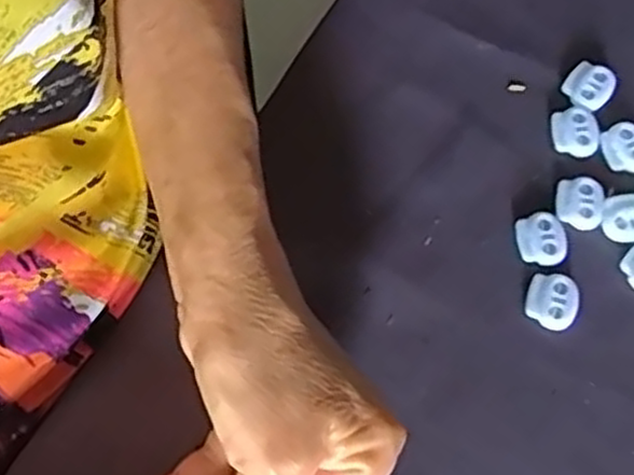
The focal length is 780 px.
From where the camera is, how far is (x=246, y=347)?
23.1 cm

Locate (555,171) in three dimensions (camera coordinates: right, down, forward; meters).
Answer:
(0.101, -0.028, 0.340)

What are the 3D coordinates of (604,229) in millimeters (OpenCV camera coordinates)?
(117, -3, 329)

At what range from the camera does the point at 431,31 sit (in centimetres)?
35.9

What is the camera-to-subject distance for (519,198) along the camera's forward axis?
13.20 inches

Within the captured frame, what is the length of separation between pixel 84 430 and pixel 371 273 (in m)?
0.129

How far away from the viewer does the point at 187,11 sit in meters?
0.263

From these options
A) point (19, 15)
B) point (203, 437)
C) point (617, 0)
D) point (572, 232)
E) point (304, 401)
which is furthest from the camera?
point (617, 0)

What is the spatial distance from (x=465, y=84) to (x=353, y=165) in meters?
0.064

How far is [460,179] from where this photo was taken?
337mm

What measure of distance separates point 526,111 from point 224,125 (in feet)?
0.509

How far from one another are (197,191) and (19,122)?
5.9 centimetres

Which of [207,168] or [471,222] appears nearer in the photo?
[207,168]

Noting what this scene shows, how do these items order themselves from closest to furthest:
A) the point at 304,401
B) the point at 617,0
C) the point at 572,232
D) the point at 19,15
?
the point at 19,15
the point at 304,401
the point at 572,232
the point at 617,0

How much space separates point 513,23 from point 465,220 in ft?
0.332

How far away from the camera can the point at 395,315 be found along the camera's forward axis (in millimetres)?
317

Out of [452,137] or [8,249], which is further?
[452,137]

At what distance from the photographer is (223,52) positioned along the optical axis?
0.860 ft

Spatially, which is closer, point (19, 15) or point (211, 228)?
point (19, 15)

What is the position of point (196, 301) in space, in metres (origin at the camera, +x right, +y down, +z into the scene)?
(-0.038, 0.020, 0.241)

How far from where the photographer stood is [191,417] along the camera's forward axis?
11.66 inches

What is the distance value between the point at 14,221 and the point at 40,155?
23 millimetres

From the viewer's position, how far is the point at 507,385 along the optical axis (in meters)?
0.311
